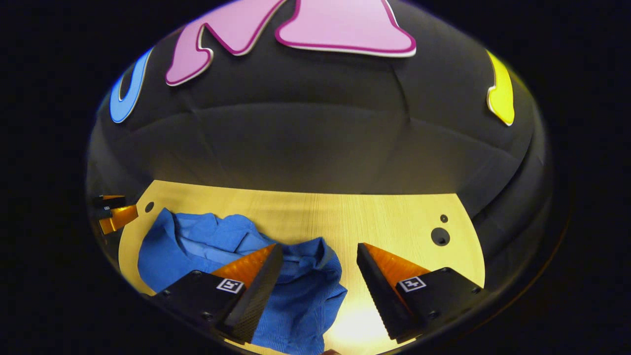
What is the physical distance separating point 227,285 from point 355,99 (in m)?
0.239

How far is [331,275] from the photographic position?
7.92 inches

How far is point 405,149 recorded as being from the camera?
23.4 centimetres

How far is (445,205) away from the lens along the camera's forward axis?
31.1cm

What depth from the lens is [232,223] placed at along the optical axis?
28.0 cm

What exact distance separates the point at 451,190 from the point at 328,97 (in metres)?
0.427

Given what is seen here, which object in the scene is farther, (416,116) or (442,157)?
(442,157)

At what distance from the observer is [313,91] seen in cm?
16.9

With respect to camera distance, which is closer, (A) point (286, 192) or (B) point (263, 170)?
(B) point (263, 170)

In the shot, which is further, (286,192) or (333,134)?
(286,192)

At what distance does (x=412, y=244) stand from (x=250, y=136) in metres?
0.373

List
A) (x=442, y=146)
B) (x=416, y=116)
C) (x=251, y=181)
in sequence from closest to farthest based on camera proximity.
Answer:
(x=416, y=116)
(x=442, y=146)
(x=251, y=181)

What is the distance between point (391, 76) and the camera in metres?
0.133

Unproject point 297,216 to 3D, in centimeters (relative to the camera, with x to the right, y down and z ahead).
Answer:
(-3.9, 8.1, 31.6)

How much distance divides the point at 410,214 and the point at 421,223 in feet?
0.115

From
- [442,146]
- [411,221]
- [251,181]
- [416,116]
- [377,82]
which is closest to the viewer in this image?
[377,82]

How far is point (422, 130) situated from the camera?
195 millimetres

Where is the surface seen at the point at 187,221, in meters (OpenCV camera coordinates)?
(-0.322, 0.112, 0.285)

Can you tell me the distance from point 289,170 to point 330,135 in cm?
12.0

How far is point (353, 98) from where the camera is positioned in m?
0.172

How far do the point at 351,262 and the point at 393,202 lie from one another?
0.187m

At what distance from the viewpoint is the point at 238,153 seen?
0.896ft

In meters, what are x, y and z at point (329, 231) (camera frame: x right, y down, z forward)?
(0.025, 0.107, 0.285)
